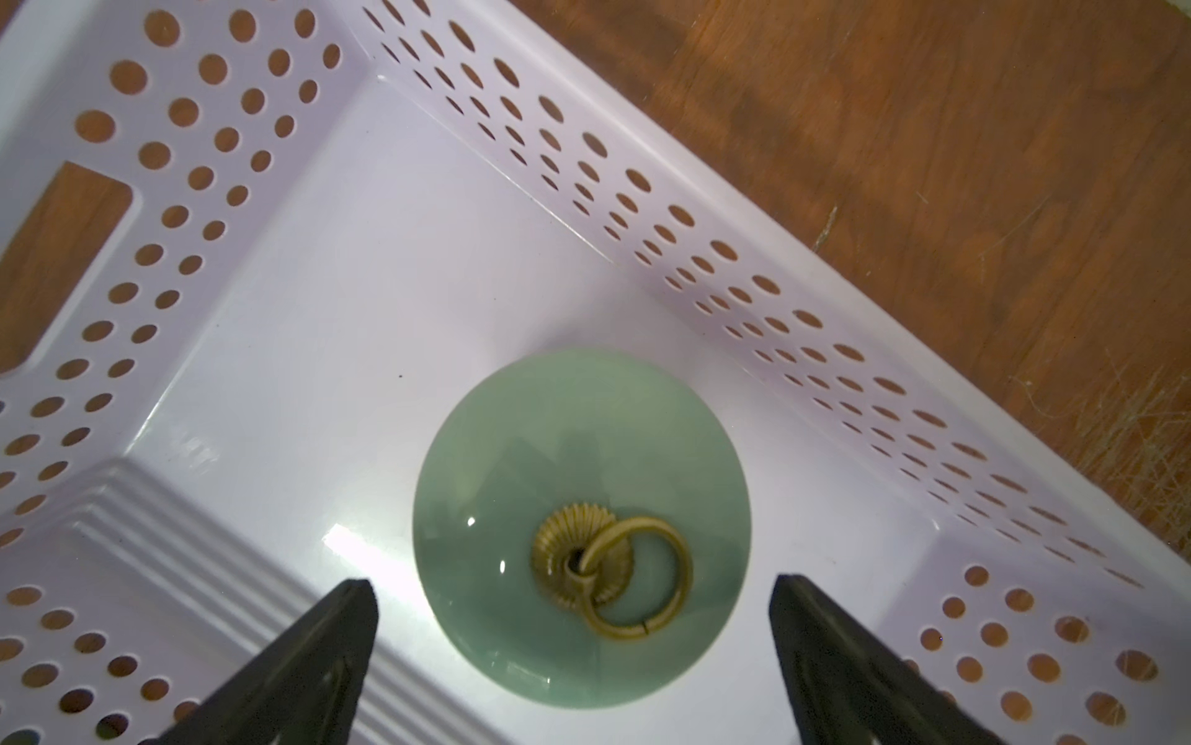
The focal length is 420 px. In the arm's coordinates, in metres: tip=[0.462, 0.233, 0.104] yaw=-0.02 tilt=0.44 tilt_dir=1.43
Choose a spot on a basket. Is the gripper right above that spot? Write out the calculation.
Basket: pixel (382, 169)
Where the gripper would land: (579, 605)
Error right in the image: about -0.078 m
Error up in the image: about 0.124 m
Image right, in the arm's axes = (cos(yaw), sin(yaw)) = (cos(-0.02), sin(-0.02)) = (1.000, -0.020)
Image up, in the arm's axes = (-sin(yaw), cos(yaw)) = (0.020, 1.000)
Move = error right * image right + error up * image up = -0.078 * (1.000, -0.020) + 0.124 * (0.020, 1.000) = (-0.076, 0.126) m
Target = tip + move = (0.462, 0.233) + (-0.076, 0.126) = (0.386, 0.359) m
Distance to move = sqrt((-0.076)^2 + 0.126^2) = 0.147 m
Lined up (within 0.02 m)? 0.147 >= 0.02, so no
